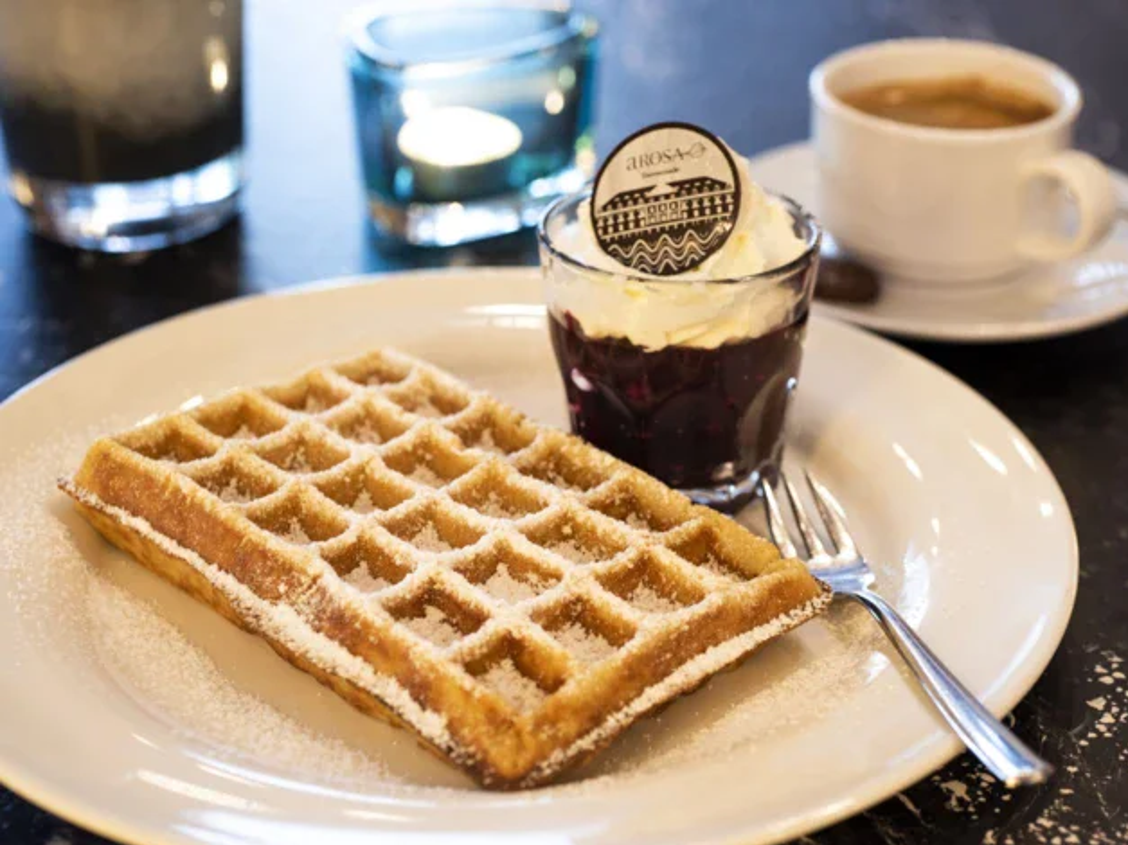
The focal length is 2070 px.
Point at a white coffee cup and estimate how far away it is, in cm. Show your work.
Pixel: (954, 169)
Edges: (814, 130), (1112, 213)
Span in pixels = √((1112 - 814)² + (213 - 130)²) = 309 px
True span ≈ 9.2 cm
Depth = focal length · true span / span in pixels = 2070 · 9.2 / 309 = 61.6 cm
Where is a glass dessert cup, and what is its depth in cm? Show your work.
Pixel: (679, 360)
Edges: (542, 263), (783, 432)
Span in pixels = √((783 - 542)² + (432 - 263)²) = 294 px
True span ≈ 7.4 cm
Depth = focal length · true span / span in pixels = 2070 · 7.4 / 294 = 52.1 cm
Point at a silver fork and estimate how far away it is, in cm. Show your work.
Pixel: (900, 633)
Edges: (767, 482), (1029, 784)
Span in pixels = √((1029 - 767)² + (784 - 482)²) = 400 px
True span ≈ 8.5 cm
Depth = focal length · true span / span in pixels = 2070 · 8.5 / 400 = 44.0 cm
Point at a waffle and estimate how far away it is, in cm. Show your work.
Pixel: (443, 556)
Edges: (87, 453), (783, 631)
Span in pixels = √((783 - 87)² + (631 - 453)²) = 718 px
True span ≈ 16.6 cm
Depth = focal length · true span / span in pixels = 2070 · 16.6 / 718 = 47.9 cm
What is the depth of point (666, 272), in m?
0.509
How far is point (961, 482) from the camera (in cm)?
52.0
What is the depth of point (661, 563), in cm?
47.8
